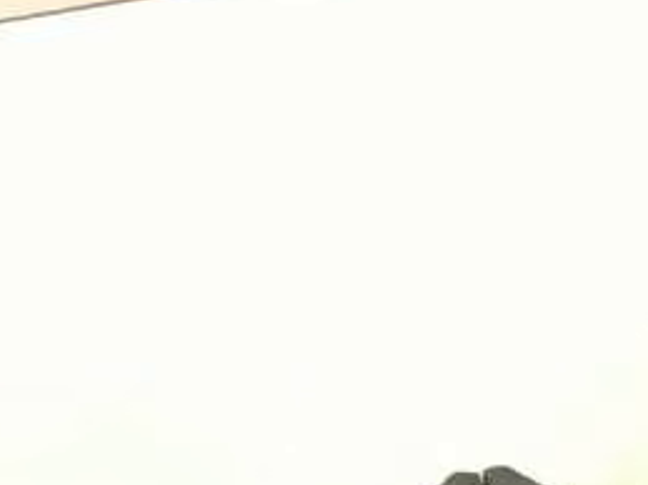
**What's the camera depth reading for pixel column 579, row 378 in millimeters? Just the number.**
363

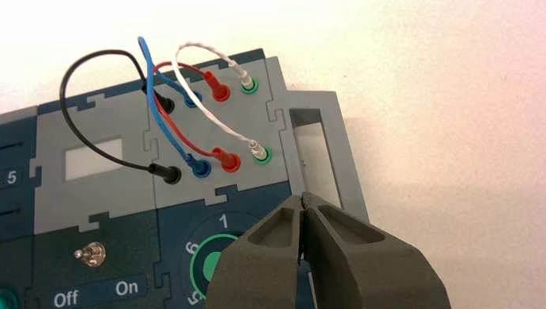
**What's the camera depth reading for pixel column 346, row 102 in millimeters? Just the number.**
334

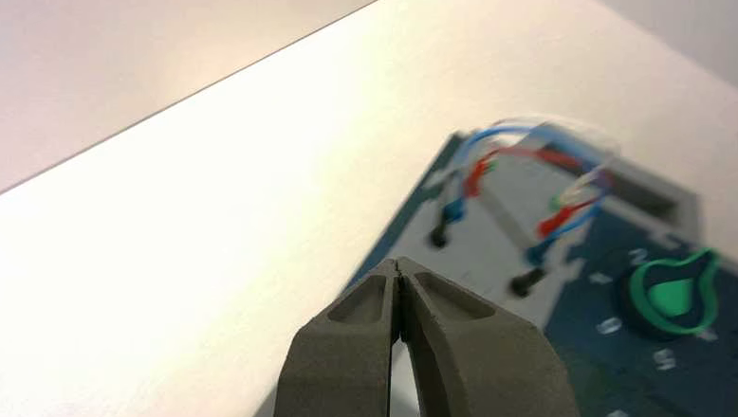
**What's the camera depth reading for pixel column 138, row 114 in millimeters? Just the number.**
404

